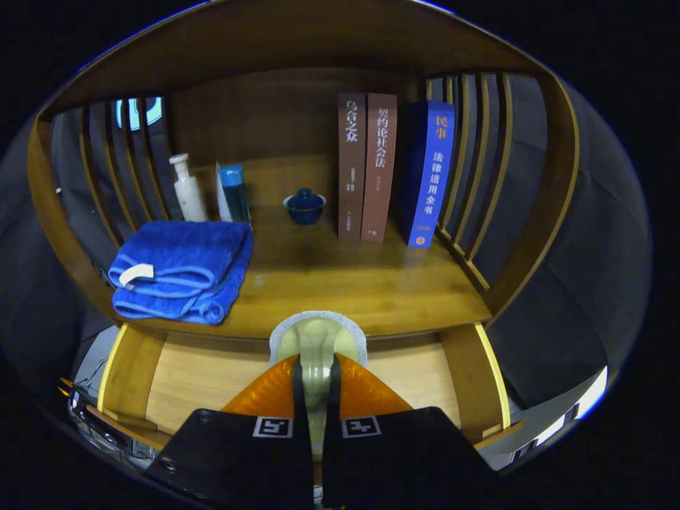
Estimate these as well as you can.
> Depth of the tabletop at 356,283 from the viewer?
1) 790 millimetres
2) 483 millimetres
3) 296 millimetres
3
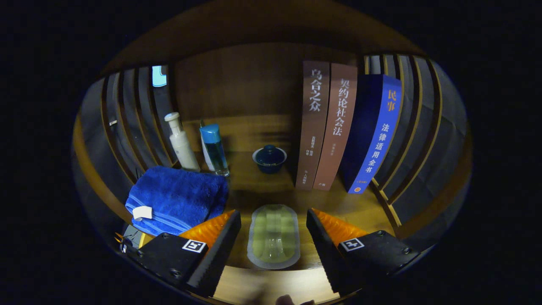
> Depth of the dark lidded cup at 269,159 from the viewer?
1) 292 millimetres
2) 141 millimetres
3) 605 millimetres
1
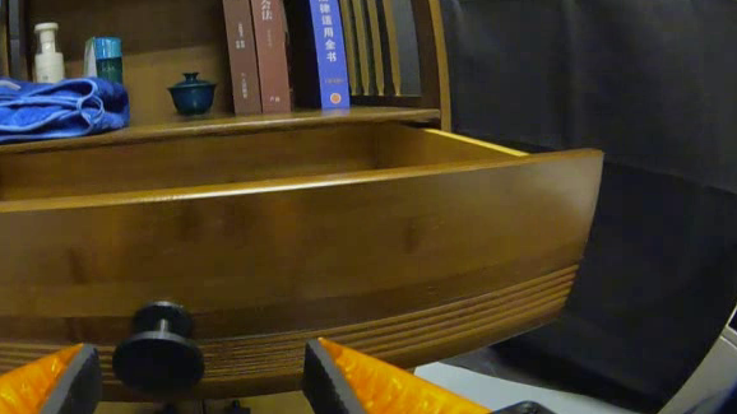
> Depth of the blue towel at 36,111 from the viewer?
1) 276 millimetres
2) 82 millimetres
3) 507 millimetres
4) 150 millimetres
1
